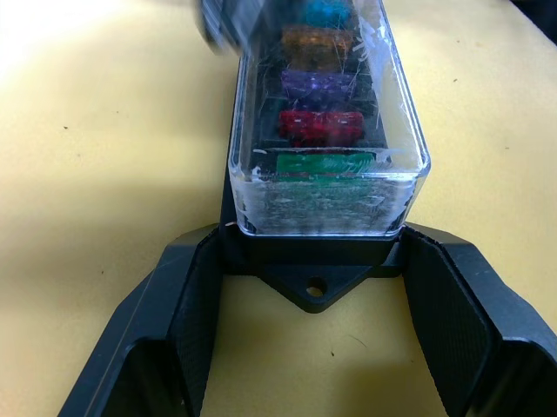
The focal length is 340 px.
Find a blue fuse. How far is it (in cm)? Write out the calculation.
Location: (324, 13)
Endpoints: (305, 14), (351, 14)
Size in pixels = 351 - 305 = 46 px
Physical size ~ 1.4 cm
Distance from the camera = focal length * physical size / size in pixels = 340 * 1.4 / 46 = 10.3 cm
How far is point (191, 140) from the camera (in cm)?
12.8
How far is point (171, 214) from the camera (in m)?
0.11
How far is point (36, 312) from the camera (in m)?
0.09
